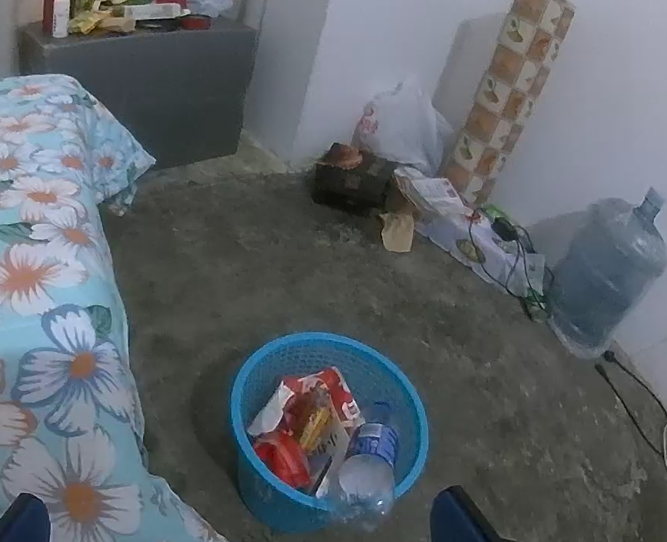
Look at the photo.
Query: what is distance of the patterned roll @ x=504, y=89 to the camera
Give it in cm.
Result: Roughly 126.9cm from the viewpoint.
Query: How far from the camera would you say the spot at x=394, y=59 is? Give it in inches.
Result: I'd say 56.7in.
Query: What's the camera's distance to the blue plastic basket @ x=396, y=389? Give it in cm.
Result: Approximately 62.0cm.
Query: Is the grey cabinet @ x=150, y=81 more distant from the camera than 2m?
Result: No
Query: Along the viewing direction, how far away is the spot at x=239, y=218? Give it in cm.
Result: Estimated at 117.8cm.
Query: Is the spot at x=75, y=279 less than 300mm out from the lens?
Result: Yes
